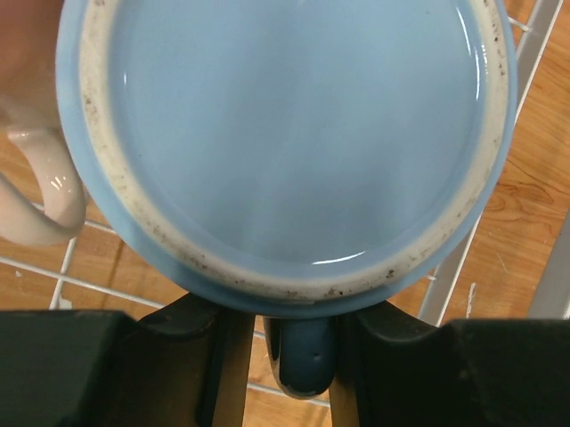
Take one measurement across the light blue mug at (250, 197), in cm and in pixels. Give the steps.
Actual span ≈ 9.1 cm
Edges: (93, 197), (488, 197)
Span in the image = 488 − 93 = 395 px
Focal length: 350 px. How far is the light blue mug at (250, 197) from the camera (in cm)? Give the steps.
Depth = focal length × actual span / span in the image = 350 × 9.1 / 395 = 8.1 cm
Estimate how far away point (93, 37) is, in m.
0.071
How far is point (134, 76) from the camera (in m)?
0.074
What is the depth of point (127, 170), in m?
0.074
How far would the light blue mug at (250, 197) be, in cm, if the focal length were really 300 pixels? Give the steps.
Depth = focal length × actual span / span in the image = 300 × 9.1 / 395 = 6.9 cm
